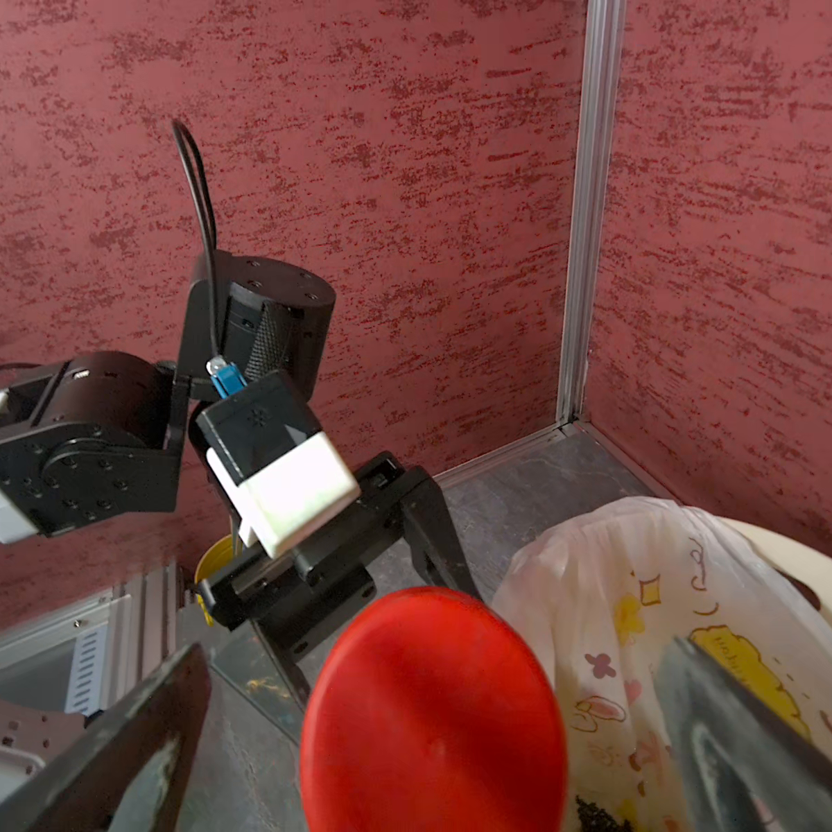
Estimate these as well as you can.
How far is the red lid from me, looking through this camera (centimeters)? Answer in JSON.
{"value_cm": 11.0}
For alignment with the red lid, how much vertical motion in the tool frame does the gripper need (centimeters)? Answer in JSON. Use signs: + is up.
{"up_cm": -2.5}
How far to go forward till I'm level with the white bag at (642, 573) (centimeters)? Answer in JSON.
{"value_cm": 18.6}
